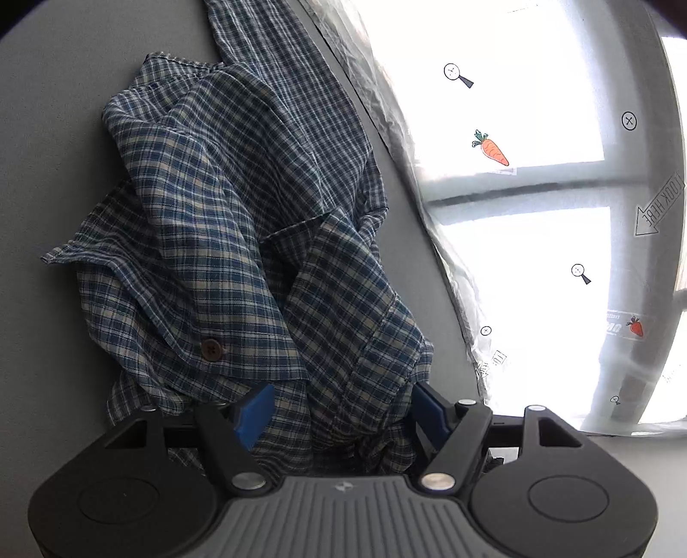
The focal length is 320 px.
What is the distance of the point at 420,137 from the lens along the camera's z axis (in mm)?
477

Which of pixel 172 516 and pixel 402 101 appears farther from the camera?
pixel 402 101

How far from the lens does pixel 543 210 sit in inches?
17.75

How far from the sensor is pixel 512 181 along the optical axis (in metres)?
0.447

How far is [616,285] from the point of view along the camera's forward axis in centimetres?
45.4

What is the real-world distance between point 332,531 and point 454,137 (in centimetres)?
54.3

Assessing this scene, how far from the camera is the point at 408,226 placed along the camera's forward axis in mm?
591

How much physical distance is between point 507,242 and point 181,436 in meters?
0.587

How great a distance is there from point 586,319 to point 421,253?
38.4 cm

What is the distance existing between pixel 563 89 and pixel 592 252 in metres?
0.287

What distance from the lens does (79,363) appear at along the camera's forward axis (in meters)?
0.177

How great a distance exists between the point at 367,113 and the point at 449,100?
0.142 m

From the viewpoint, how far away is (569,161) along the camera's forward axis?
0.369 metres

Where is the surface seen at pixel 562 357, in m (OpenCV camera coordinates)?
(0.514, 0.103, 0.642)

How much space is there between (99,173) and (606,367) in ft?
3.095

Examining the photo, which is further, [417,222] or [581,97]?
[417,222]

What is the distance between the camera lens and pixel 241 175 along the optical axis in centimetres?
30.1

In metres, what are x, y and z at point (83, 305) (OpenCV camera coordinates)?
(-0.187, -0.006, 0.181)

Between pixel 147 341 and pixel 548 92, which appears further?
pixel 548 92

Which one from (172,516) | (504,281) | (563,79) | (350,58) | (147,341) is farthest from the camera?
(504,281)

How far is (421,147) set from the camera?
48.9cm

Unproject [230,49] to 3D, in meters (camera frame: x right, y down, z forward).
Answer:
(-0.132, -0.310, 0.270)

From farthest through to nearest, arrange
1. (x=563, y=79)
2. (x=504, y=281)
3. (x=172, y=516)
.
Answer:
(x=504, y=281) → (x=563, y=79) → (x=172, y=516)
